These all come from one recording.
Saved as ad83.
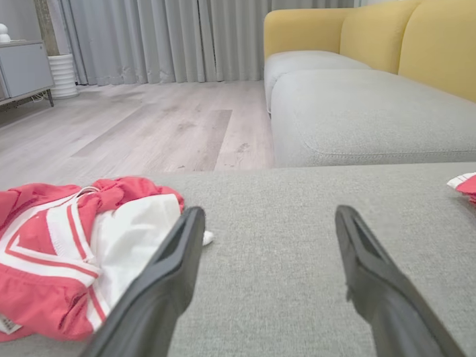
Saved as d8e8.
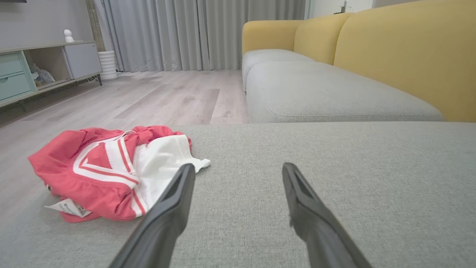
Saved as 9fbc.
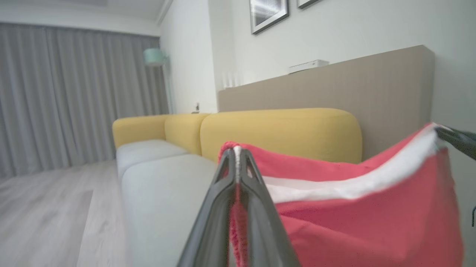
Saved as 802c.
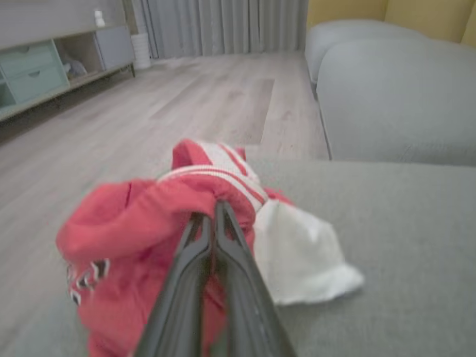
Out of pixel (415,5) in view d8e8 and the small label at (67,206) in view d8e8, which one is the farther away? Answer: pixel (415,5) in view d8e8
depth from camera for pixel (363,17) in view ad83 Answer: 2.05 m
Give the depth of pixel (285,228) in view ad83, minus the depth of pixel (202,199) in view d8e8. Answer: 0.06 m
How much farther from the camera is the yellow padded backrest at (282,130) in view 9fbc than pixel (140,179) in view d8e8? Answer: 0.55 m
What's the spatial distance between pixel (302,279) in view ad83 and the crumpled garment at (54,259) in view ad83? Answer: 0.18 m
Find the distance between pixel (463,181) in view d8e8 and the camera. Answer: 0.25 m
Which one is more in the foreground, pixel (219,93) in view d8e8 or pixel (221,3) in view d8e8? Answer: pixel (219,93) in view d8e8
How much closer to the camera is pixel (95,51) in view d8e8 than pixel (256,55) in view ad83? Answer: 1.05 m
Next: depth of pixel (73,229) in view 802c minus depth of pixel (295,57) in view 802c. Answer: -2.73 m
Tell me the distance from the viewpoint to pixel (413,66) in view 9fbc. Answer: 0.65 m
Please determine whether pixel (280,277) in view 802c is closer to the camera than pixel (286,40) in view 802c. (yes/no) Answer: yes
